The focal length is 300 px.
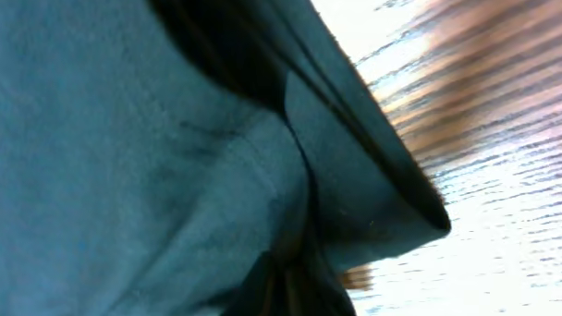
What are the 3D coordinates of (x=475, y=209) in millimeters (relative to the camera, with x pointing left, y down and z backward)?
(-59, 16, -91)

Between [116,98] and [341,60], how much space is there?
7.9 cm

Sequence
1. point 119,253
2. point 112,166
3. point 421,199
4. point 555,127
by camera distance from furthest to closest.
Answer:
point 119,253
point 112,166
point 421,199
point 555,127

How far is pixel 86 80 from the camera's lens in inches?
4.22

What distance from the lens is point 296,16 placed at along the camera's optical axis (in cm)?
8.3

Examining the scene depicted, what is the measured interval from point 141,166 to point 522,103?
0.125m

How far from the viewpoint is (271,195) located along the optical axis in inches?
4.23

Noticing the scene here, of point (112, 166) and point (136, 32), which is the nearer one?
point (136, 32)

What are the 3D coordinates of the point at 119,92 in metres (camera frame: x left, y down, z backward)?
(0.057, -0.023, -0.105)

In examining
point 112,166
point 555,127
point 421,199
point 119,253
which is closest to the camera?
point 555,127

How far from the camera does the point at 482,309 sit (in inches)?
4.17

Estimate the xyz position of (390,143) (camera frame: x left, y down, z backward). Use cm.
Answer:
(-3.3, -0.4, -9.1)

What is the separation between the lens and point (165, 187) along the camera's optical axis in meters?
0.120

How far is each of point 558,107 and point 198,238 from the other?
126 millimetres

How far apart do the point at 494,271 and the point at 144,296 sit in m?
0.162

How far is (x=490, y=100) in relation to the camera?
0.076m

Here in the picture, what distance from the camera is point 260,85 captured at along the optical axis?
0.305 feet

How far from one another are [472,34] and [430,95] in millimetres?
17

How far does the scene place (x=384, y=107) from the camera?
0.087 meters

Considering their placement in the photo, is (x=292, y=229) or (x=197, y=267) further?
(x=197, y=267)

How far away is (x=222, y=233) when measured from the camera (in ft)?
0.405

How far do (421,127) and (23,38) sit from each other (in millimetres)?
136

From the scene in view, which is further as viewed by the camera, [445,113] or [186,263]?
[186,263]
